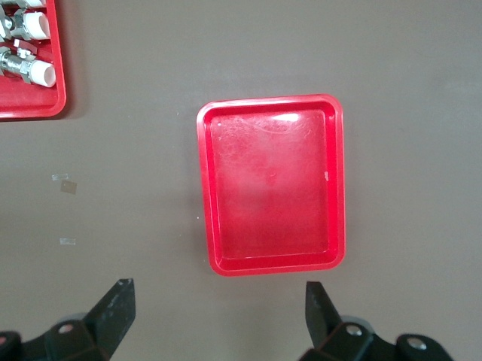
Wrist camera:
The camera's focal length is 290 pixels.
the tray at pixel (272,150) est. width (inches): 10.3
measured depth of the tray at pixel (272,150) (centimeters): 55.8
